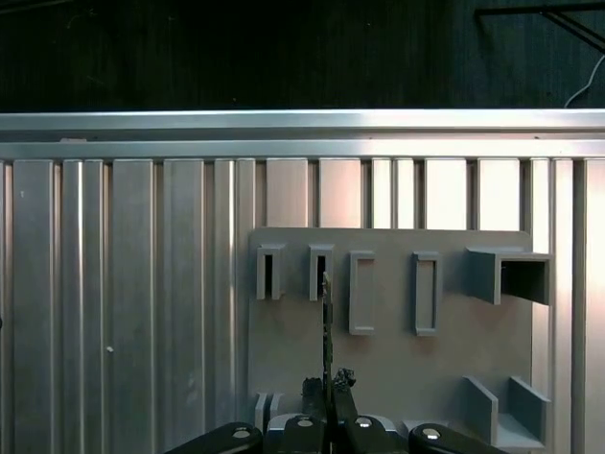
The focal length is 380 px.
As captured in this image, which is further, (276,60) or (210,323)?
(276,60)

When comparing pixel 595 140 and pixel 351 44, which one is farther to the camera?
pixel 351 44

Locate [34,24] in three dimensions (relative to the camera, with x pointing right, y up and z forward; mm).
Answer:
(-763, 577, 1078)

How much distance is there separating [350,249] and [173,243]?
0.13m

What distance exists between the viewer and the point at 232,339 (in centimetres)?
28.7

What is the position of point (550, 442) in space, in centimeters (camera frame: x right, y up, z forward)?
(18.7, -16.2, 28.2)

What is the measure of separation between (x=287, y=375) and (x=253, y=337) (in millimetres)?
38

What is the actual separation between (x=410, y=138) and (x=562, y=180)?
118 mm

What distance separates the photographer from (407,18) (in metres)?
1.07

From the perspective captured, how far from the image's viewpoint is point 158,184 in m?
0.29

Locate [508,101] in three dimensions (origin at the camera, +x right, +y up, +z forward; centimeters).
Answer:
(57.9, 35.3, 106.9)

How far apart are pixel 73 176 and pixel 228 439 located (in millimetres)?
261

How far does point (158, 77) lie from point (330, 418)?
1.13 metres

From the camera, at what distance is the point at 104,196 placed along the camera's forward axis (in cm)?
29.0

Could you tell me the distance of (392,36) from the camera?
3.507 ft

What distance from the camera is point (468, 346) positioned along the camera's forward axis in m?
0.28

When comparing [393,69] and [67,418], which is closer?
[67,418]

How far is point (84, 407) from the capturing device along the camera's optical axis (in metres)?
0.29

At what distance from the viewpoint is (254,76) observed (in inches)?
41.87

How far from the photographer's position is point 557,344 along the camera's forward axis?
0.923ft

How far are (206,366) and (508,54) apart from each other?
3.867 feet
